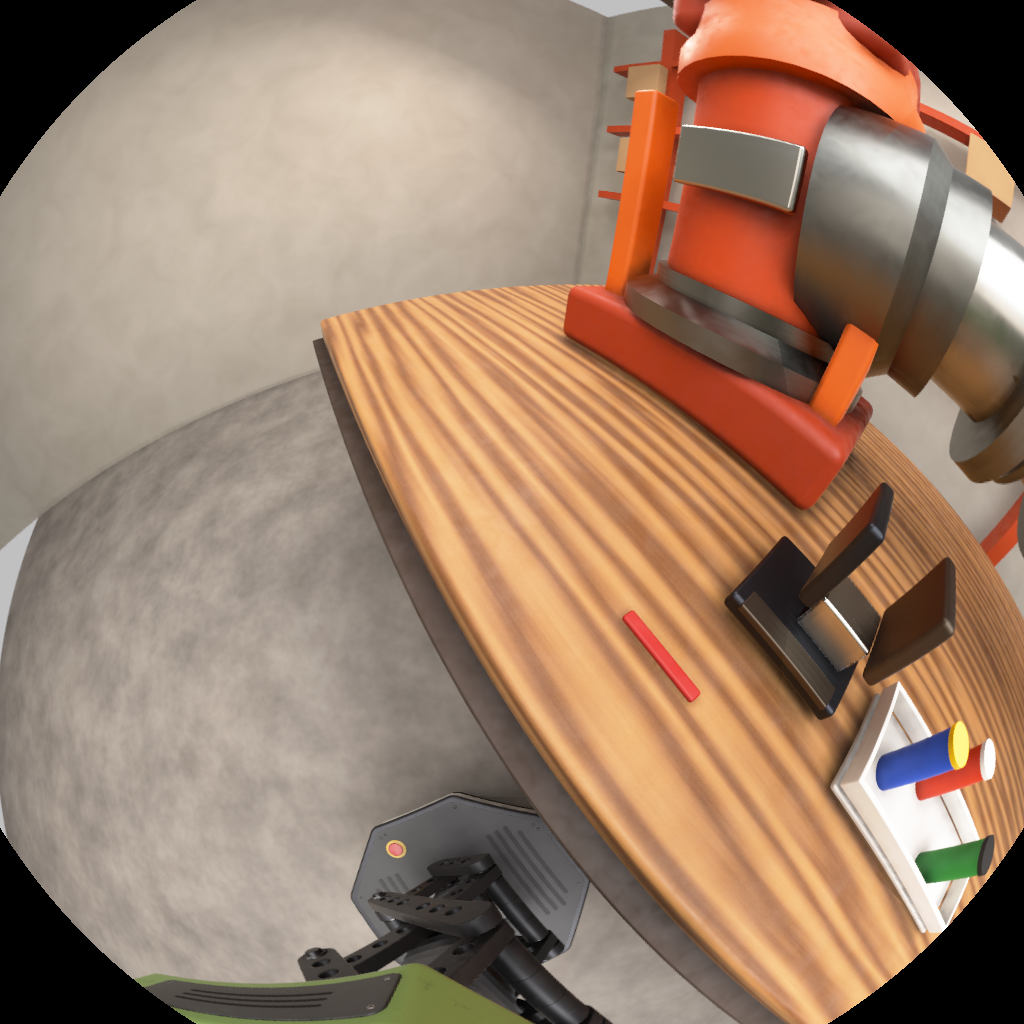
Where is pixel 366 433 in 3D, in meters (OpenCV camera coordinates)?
(-0.264, -0.142, 0.611)

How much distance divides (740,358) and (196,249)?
9.332 feet

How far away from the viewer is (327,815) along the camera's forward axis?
0.713 metres

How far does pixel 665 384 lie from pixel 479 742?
108.8cm

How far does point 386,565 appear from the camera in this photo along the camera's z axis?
4.380ft

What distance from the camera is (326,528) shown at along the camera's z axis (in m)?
1.426

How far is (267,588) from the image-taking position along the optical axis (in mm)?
1203

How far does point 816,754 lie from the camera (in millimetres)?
262

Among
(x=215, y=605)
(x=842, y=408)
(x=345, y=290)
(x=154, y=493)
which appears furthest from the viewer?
(x=345, y=290)

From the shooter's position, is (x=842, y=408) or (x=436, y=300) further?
(x=436, y=300)

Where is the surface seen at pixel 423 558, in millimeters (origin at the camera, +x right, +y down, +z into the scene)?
(-124, 65, 496)

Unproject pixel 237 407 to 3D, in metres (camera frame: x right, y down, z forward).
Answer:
(-2.017, -0.768, 2.056)

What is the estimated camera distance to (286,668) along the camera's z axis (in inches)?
39.82

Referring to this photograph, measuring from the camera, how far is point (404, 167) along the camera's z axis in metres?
1.588

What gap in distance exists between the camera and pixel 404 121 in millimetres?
1305

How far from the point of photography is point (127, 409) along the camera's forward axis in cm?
149.9

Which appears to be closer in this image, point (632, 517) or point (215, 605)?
point (632, 517)

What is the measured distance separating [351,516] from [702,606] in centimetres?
143.2

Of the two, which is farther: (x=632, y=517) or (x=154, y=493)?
(x=154, y=493)

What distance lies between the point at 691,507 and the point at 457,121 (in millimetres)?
2944

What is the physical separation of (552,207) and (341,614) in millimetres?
3317

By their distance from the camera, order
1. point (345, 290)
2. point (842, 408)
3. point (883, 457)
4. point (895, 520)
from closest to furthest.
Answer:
point (842, 408) < point (895, 520) < point (883, 457) < point (345, 290)

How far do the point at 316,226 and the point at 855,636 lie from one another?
2950mm
